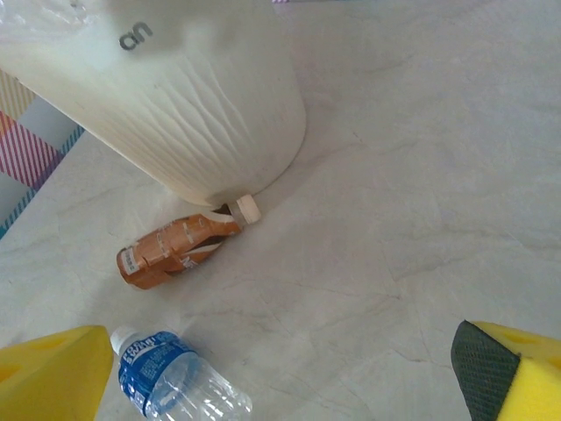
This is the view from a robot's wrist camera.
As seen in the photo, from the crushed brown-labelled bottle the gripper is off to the right.
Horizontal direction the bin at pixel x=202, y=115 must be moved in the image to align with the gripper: right.
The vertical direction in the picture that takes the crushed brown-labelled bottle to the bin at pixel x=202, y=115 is up.
